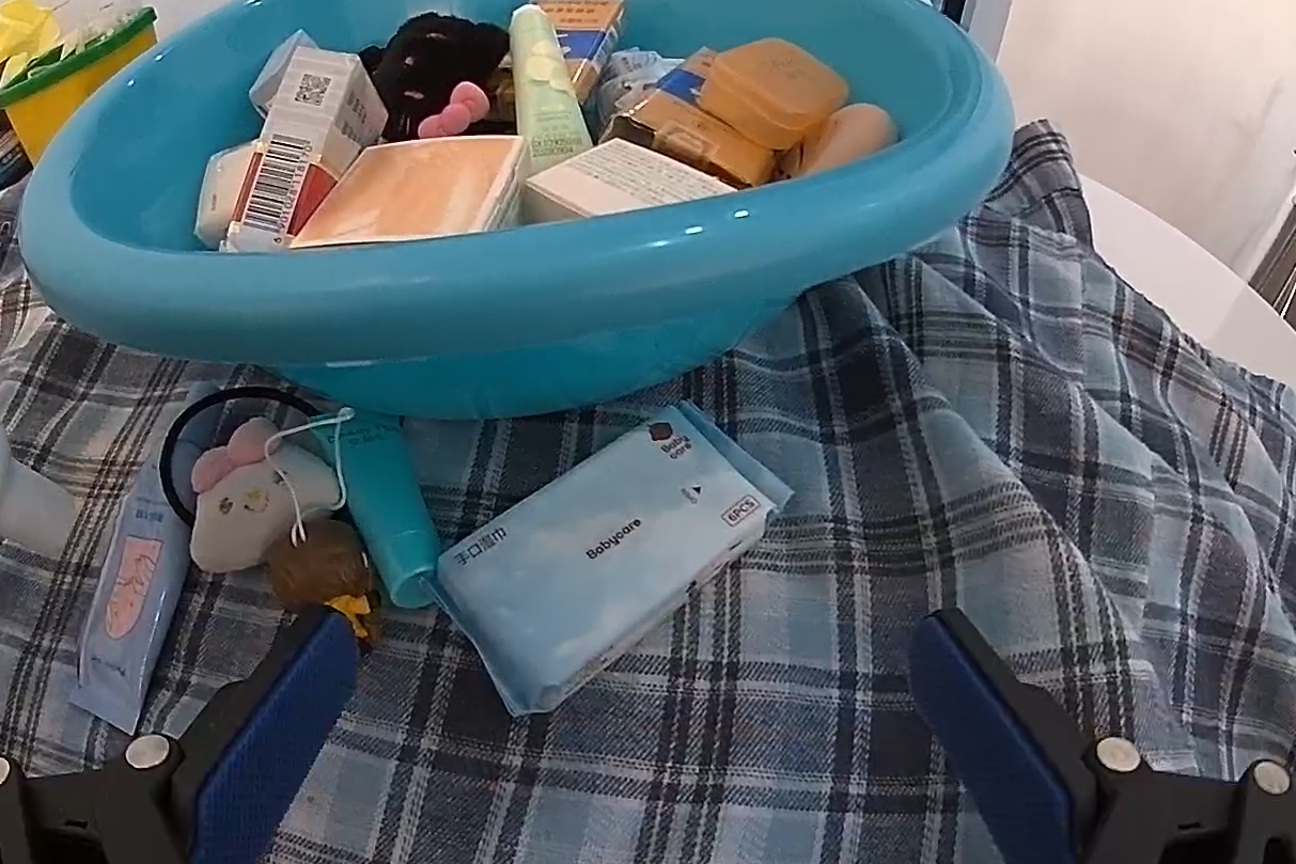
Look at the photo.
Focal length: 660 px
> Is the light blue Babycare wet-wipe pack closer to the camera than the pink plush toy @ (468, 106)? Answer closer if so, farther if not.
Closer
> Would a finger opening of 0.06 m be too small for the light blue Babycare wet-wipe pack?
No
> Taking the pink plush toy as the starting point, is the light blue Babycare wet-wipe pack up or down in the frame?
Down
